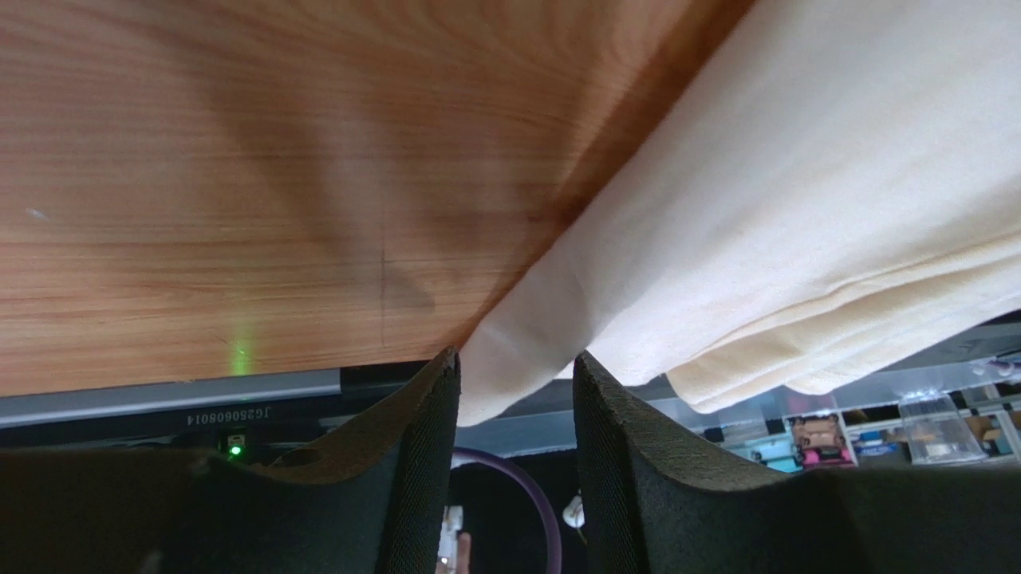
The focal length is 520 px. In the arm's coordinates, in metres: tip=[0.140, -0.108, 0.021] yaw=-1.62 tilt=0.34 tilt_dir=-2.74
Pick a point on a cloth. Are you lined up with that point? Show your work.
Cloth: pixel (792, 245)
Going straight down, the gripper lands at: (511, 333)
Gap right in the picture: about 0.076 m
Gap up in the picture: about 0.023 m
Picture right, in the arm's axes = (cos(yaw), sin(yaw)) = (cos(-1.62), sin(-1.62)) = (-0.049, -0.999)
Picture up, in the arm's axes = (-sin(yaw), cos(yaw)) = (0.999, -0.049)
Move = gap right * picture right + gap up * picture up = 0.076 * (-0.049, -0.999) + 0.023 * (0.999, -0.049) = (0.019, -0.077) m
Goal = tip + move = (0.140, -0.108) + (0.019, -0.077) = (0.159, -0.185) m
Distance to move = sqrt(0.019^2 + (-0.077)^2) = 0.079 m
Lined up (within 0.02 m)? 0.079 >= 0.02, so no
